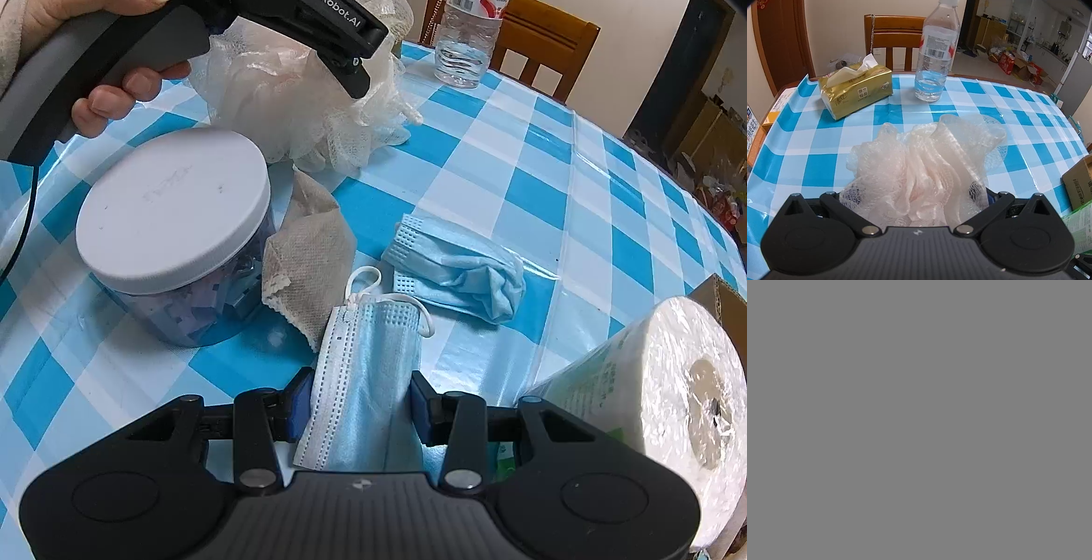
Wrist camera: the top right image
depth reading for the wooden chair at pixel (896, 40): 0.565 metres
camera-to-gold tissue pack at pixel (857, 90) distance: 0.258 metres
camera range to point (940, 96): 0.342 metres
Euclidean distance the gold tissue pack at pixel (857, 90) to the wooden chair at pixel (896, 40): 0.455 metres
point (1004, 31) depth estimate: 2.516 metres
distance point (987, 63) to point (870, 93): 3.046 metres
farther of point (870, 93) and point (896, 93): point (896, 93)
